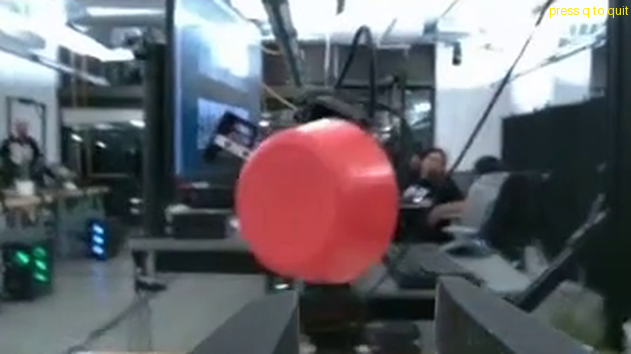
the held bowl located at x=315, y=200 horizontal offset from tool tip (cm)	left: 0.3
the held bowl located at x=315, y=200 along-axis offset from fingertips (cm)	31.1
